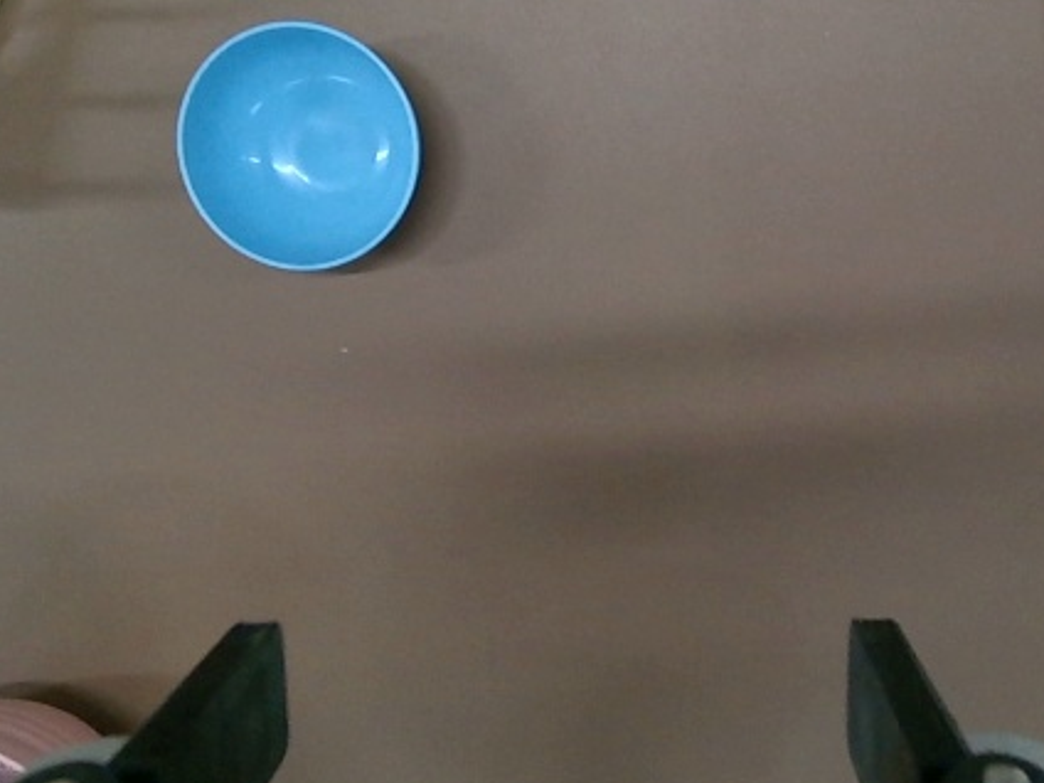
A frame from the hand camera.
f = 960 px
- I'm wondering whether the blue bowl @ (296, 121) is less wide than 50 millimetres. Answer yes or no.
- no
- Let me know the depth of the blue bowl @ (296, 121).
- about 0.552 metres
